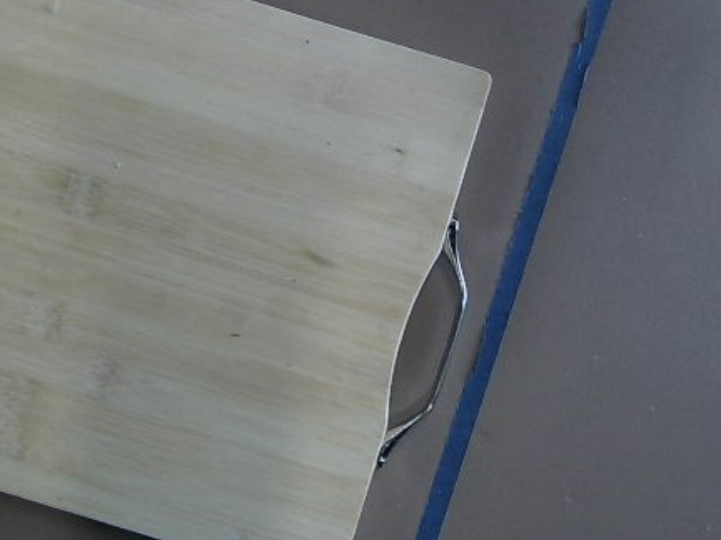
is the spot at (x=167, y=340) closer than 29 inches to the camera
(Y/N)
Y
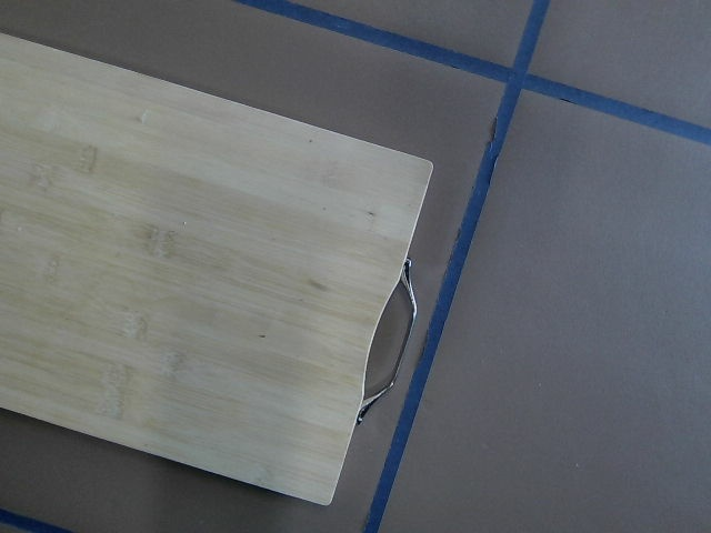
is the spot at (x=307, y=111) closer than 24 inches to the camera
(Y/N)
Y
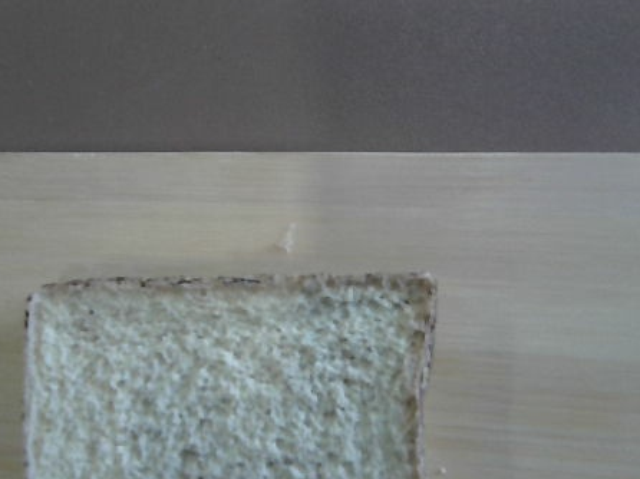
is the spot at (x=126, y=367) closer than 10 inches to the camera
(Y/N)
Y
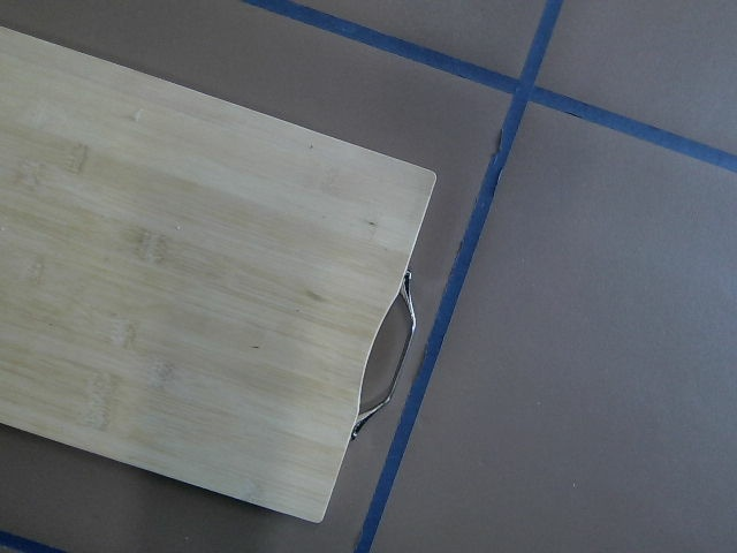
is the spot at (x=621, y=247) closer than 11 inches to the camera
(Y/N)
N
